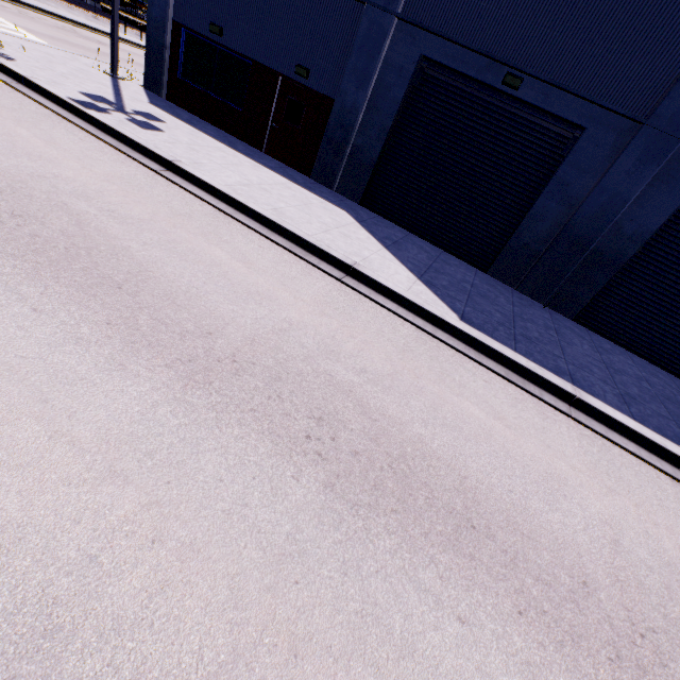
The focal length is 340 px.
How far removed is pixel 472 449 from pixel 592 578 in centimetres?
168

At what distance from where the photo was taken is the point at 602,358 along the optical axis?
8844mm

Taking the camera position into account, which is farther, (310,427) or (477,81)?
(477,81)

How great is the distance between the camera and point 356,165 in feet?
38.0

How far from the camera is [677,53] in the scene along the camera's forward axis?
7.81 m

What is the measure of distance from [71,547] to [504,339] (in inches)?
291

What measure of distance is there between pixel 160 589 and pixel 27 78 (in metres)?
12.6

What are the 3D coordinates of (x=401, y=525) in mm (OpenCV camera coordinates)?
(583, 1770, 3246)

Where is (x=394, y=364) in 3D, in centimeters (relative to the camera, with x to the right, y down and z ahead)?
(86, 39, 536)

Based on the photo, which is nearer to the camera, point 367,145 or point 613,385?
point 613,385

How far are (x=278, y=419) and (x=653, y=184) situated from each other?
11312 millimetres

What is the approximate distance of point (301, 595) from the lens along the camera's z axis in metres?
2.50

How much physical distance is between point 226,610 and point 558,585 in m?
3.20

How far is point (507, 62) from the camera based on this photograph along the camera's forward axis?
8.83m

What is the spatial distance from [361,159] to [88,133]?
7.59 metres

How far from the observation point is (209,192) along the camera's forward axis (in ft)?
25.8

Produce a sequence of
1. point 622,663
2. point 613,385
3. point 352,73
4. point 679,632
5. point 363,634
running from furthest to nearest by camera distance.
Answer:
point 352,73 → point 613,385 → point 679,632 → point 622,663 → point 363,634

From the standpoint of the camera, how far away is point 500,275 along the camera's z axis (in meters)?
11.1

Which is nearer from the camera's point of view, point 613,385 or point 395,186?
point 613,385

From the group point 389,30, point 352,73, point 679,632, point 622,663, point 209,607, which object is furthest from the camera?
point 352,73

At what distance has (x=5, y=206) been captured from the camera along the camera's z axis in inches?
186

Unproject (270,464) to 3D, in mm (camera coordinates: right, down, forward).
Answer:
(-658, 1181, 3217)

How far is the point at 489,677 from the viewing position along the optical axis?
255 cm
